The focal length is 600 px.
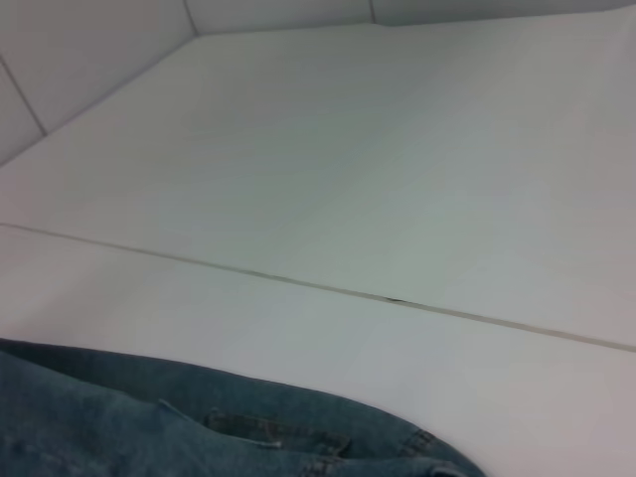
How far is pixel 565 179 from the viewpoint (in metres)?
0.530

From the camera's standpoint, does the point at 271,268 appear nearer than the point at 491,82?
Yes

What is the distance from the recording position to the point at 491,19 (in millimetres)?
878

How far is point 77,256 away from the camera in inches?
25.17

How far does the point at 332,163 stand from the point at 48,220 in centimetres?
35.0

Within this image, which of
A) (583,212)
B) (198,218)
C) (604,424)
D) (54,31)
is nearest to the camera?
(604,424)

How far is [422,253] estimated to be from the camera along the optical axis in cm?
49.9

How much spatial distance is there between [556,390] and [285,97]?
1.933ft

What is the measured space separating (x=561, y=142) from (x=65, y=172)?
0.629 meters

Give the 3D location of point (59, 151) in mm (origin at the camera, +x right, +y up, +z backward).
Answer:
(-389, 131, -893)

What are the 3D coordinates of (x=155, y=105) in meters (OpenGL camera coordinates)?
(-0.263, 0.210, -0.945)

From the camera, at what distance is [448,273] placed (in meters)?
0.472

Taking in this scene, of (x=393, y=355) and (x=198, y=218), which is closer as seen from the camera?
(x=393, y=355)

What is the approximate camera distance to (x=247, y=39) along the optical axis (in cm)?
110.1

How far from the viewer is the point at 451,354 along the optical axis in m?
0.408

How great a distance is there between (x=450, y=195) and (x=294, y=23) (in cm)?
62.8

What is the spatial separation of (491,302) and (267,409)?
0.577 feet

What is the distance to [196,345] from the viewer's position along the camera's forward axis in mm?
481

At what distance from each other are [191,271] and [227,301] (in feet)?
0.223

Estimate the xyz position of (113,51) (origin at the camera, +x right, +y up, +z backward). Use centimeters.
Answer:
(-35.8, 32.3, -103.5)

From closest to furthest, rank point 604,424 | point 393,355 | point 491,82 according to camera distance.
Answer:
point 604,424 < point 393,355 < point 491,82

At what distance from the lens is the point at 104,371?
1.528 ft
